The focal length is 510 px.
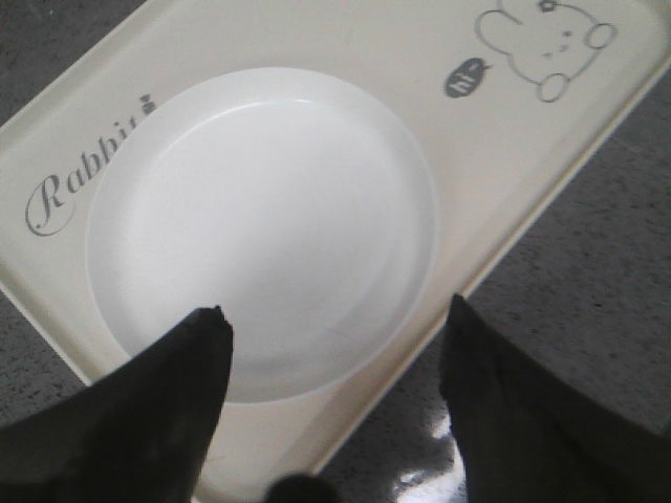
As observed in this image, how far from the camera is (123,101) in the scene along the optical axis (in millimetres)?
316

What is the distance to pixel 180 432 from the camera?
93mm

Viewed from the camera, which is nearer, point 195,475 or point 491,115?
point 195,475

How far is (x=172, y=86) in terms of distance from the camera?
31.8cm

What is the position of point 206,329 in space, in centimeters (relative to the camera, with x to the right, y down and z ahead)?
(-2.6, 2.0, 10.4)

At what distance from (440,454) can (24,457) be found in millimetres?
223

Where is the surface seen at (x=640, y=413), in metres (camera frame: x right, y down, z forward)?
(0.148, 0.090, 0.252)

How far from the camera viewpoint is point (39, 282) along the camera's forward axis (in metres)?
0.28

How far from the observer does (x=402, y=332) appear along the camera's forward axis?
26.7 cm

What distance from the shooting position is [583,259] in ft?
0.91

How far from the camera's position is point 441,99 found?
0.31m

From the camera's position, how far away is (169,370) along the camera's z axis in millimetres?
88

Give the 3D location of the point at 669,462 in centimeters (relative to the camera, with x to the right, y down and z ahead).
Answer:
(4.1, 2.9, 6.4)

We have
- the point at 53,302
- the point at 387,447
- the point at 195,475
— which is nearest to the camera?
the point at 195,475

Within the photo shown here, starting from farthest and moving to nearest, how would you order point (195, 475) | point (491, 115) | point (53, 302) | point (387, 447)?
point (491, 115) > point (53, 302) > point (387, 447) > point (195, 475)

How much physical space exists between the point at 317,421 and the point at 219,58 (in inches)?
8.75

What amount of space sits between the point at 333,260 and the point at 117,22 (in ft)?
0.71

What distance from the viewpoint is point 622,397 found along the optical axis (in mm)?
255

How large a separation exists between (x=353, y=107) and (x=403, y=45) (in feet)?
0.20

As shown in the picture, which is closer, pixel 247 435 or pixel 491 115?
pixel 247 435

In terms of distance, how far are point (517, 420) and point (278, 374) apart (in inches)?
7.56

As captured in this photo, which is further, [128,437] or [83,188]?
[83,188]

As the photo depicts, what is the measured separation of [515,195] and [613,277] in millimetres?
66
